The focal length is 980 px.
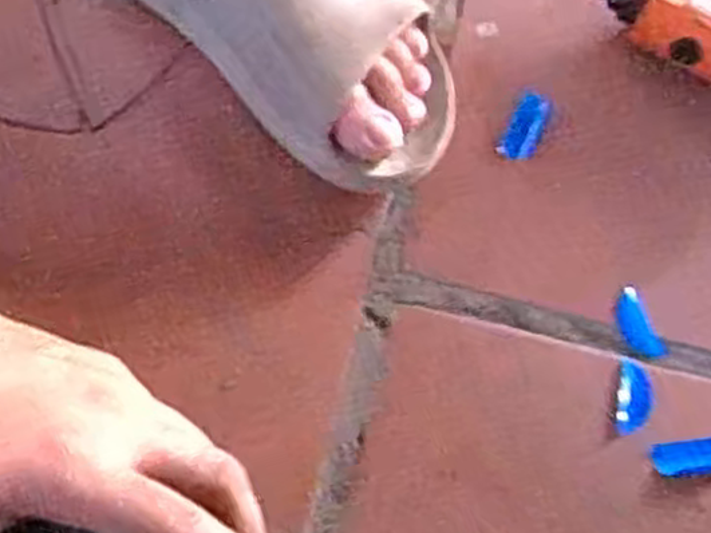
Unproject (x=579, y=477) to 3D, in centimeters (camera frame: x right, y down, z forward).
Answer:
(11.5, 10.9, 51.4)

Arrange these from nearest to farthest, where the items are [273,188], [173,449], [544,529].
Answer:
[173,449], [544,529], [273,188]

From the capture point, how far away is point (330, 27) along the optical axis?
1.739 feet

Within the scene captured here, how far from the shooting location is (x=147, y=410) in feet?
1.113

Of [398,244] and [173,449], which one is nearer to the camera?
[173,449]

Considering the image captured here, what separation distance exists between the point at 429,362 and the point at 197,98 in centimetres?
20.2

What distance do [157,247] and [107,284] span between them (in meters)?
0.035

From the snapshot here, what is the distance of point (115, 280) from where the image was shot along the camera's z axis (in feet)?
1.812

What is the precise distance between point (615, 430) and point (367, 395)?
0.427 ft

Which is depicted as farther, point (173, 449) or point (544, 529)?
point (544, 529)

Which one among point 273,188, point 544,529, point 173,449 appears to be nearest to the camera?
point 173,449

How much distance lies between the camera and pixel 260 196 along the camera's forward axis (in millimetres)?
554

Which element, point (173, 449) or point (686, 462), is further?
point (686, 462)

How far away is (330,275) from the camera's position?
1.779 ft

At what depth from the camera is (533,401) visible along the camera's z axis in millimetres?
526

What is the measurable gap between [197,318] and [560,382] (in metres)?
0.201

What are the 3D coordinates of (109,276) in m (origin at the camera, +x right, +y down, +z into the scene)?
(-0.141, 0.006, 0.553)

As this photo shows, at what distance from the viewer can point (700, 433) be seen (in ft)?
1.718

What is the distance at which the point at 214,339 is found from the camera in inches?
21.29

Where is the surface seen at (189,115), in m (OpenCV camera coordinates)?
(-0.097, -0.088, 0.567)

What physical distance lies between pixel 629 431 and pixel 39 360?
32.2cm

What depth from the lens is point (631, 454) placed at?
1.707ft

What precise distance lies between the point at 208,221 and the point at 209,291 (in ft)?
0.132
